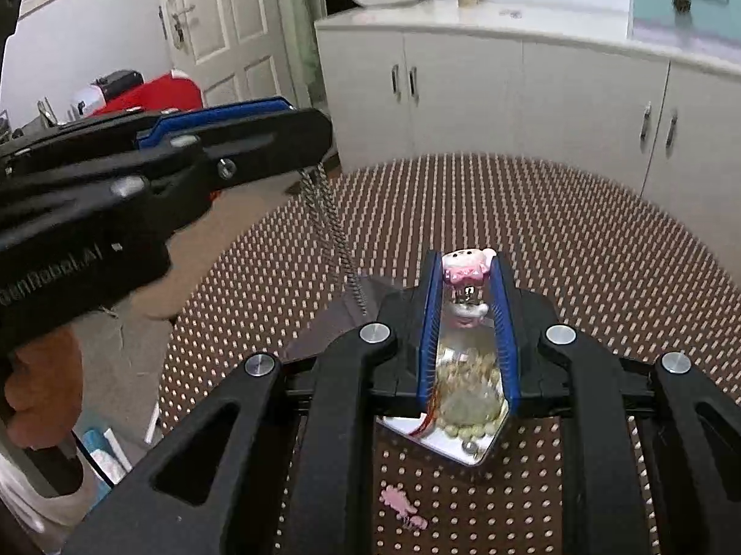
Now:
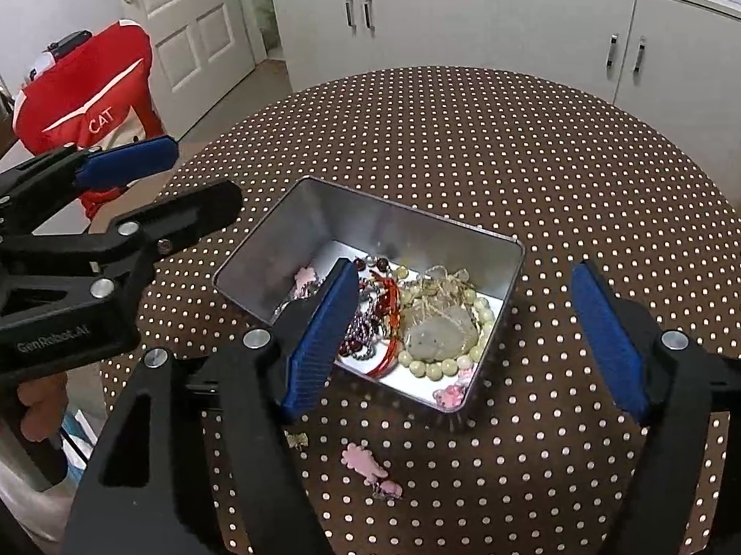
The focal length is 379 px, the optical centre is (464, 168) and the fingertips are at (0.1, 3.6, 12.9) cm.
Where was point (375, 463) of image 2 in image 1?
[408, 502]
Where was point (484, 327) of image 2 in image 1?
[505, 401]
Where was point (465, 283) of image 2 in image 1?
[492, 364]
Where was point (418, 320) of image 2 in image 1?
[452, 392]
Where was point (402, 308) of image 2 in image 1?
[439, 383]
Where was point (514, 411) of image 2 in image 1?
[525, 468]
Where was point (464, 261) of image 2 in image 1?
[492, 346]
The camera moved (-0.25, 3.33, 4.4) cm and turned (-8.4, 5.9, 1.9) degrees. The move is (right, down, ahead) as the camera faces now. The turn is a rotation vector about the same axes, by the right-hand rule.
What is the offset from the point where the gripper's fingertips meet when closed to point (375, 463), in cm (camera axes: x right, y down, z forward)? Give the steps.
Match in image 1: (408, 502)
Lens distortion: too large to triangulate
Estimated depth ≈ 14.5 cm
Right of the camera ≈ -4.5 cm
Down from the camera ≈ 15.1 cm
From the fingertips = (right, down, depth) - fingertips = (-4.5, 15.1, 14.5) - (0.1, 3.6, 12.9) = (-4.6, 11.5, 1.6) cm
Between the fingers? no
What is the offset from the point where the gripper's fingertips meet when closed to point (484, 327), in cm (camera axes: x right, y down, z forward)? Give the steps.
Match in image 1: (505, 401)
Lens distortion: too large to triangulate
Estimated depth ≈ 20.6 cm
Right of the camera ≈ 1.1 cm
Down from the camera ≈ 9.2 cm
From the fingertips = (right, down, depth) - fingertips = (1.1, 9.2, 20.6) - (0.1, 3.6, 12.9) = (1.0, 5.6, 7.7) cm
Between the fingers? no
